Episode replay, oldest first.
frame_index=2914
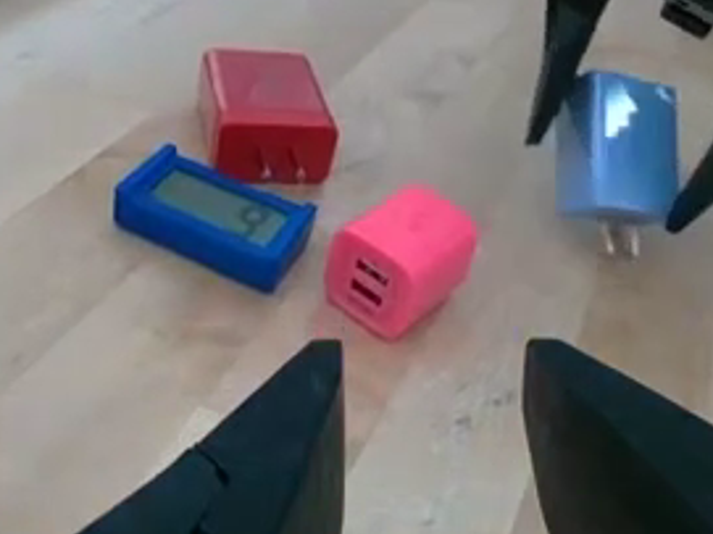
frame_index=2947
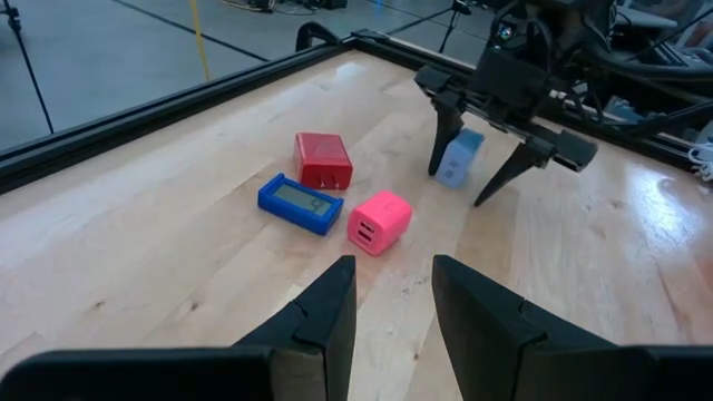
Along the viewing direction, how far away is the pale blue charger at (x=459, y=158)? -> 36.4 cm
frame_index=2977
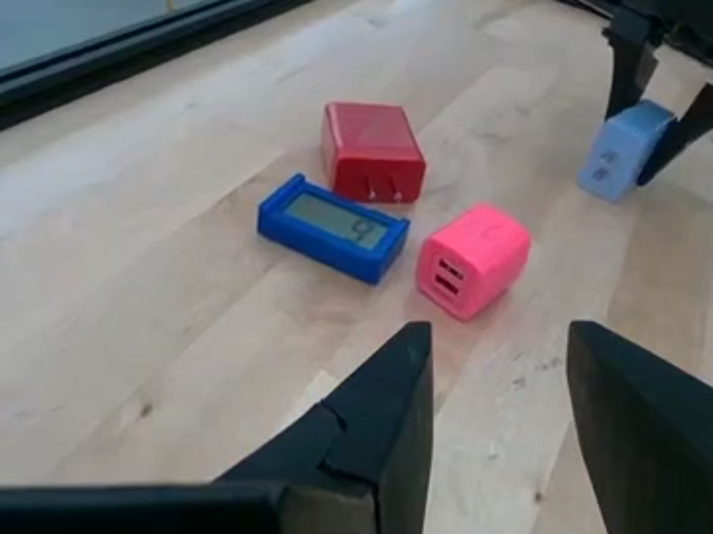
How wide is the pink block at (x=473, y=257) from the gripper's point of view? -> 5.0 cm
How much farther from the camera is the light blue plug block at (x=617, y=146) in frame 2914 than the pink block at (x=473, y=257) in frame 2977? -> 6.2 cm
